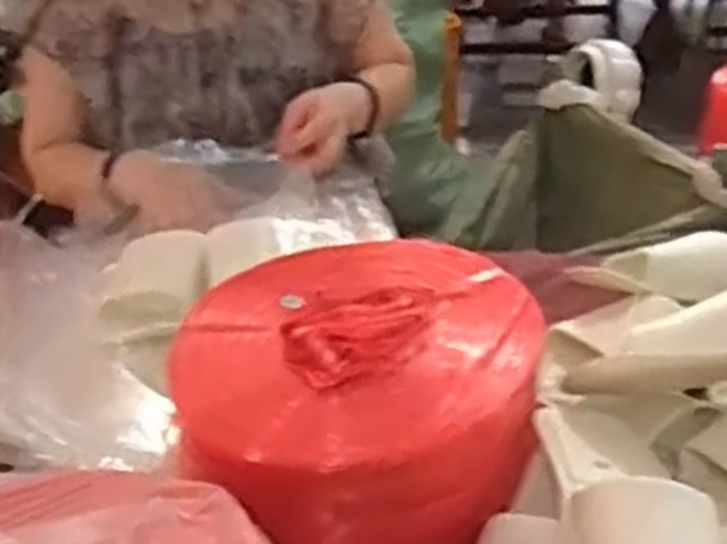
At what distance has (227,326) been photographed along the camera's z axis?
776 millimetres

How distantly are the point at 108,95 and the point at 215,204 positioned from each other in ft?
0.784

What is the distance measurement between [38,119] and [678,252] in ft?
2.367

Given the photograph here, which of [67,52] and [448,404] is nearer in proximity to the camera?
[448,404]

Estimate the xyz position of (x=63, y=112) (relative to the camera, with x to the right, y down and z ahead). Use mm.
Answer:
(-341, -182, 1216)

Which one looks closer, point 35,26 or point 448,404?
point 448,404

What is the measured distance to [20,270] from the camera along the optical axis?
99.7 centimetres

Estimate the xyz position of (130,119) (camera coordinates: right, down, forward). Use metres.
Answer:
(-0.265, -0.173, 1.218)

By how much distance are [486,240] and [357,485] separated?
32.17 inches

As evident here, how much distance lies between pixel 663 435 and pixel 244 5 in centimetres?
68.9

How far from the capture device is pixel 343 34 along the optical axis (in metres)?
1.271

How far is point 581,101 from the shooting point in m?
1.412

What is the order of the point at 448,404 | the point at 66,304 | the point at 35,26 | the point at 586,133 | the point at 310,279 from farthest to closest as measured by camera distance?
1. the point at 586,133
2. the point at 35,26
3. the point at 66,304
4. the point at 310,279
5. the point at 448,404

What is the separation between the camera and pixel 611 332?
87.3 centimetres

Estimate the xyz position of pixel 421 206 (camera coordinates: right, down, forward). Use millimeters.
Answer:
(123, -139, 2305)

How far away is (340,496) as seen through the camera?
2.356 feet

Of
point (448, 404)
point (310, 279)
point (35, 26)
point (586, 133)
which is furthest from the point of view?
point (586, 133)

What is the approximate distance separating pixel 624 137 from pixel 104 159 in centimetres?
62.1

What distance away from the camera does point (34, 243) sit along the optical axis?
3.357 feet

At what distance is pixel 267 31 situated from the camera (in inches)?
47.10

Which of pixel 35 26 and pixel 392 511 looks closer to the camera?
pixel 392 511

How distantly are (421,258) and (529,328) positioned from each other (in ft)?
0.436

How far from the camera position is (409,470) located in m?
0.711
